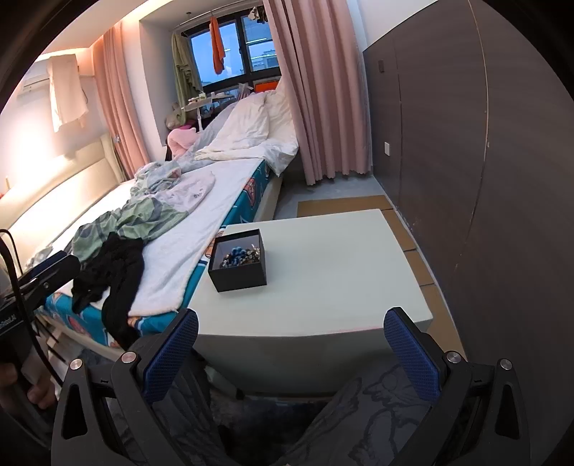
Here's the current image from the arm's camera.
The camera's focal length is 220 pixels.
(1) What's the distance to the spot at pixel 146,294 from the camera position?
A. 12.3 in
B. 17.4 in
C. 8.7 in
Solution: B
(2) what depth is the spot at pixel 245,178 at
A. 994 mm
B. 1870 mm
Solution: A
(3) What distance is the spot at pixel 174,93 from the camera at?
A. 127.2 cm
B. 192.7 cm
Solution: B
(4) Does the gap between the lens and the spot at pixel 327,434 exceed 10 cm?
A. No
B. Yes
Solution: B
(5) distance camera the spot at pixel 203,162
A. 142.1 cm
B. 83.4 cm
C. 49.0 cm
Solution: A
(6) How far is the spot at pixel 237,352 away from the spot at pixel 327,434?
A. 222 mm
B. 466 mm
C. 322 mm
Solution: A
